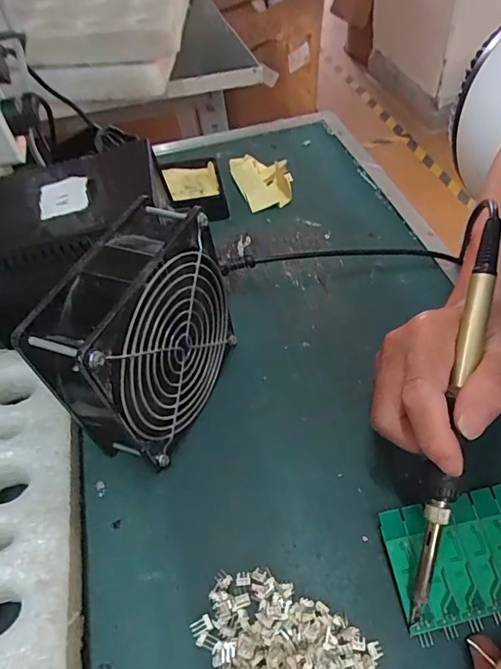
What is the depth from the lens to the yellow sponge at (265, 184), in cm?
46.9
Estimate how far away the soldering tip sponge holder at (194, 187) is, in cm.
45.9
